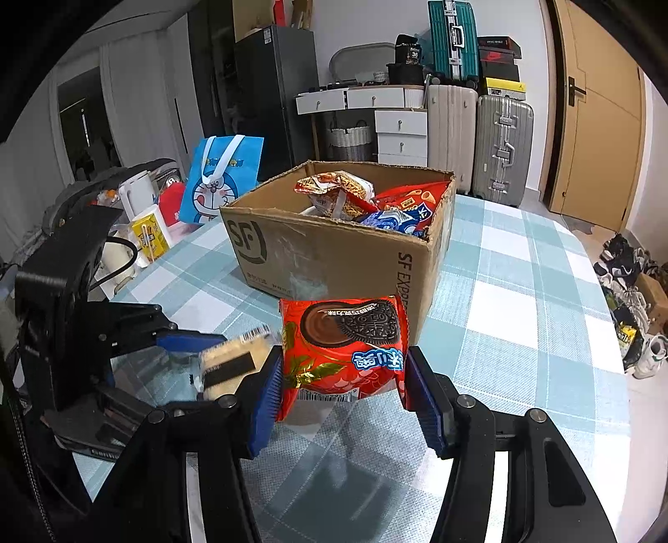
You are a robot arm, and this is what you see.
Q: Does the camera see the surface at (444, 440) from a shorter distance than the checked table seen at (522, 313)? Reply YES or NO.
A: YES.
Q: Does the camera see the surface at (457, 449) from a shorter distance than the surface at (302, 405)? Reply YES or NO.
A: YES.
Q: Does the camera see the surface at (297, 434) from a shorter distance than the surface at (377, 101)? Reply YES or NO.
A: YES.
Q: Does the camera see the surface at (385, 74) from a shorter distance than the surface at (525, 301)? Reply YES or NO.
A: NO.
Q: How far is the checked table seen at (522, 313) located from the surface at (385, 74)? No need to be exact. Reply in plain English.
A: The 3D distance between the checked table seen at (522, 313) and the surface at (385, 74) comes to 218 centimeters.
